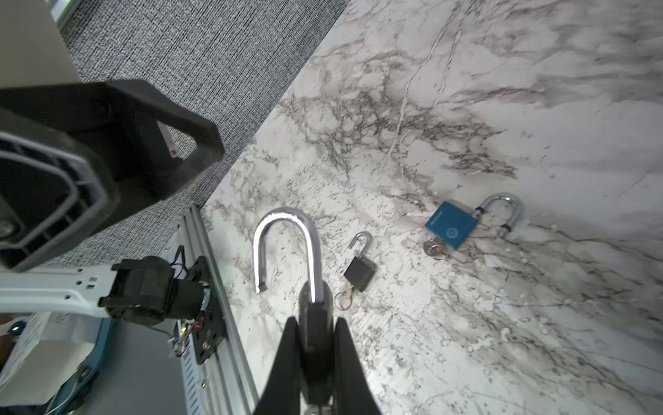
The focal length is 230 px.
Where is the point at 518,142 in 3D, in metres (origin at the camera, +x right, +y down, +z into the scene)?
(0.210, -0.057, 0.245)

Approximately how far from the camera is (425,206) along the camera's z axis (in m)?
0.275

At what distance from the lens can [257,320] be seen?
1.169 ft

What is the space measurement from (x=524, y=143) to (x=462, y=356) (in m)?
0.206

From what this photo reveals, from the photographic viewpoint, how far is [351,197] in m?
0.346

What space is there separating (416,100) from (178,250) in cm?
51.2

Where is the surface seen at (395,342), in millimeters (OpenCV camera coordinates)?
(76, 137, 236)

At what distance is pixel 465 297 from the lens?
21.8 cm

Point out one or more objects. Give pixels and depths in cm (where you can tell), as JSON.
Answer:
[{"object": "key ring", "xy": [344, 298]}, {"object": "padlock", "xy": [315, 334], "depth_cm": 7.3}]

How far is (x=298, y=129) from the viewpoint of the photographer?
507 millimetres

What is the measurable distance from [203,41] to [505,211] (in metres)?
0.663

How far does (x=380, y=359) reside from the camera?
0.238 metres

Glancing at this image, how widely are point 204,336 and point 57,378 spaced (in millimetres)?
593

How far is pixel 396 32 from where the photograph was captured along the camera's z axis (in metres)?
0.444

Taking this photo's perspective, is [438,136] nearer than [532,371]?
No

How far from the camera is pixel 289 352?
0.240 ft

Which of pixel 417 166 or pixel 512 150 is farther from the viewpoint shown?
pixel 417 166

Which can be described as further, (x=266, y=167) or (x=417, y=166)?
(x=266, y=167)
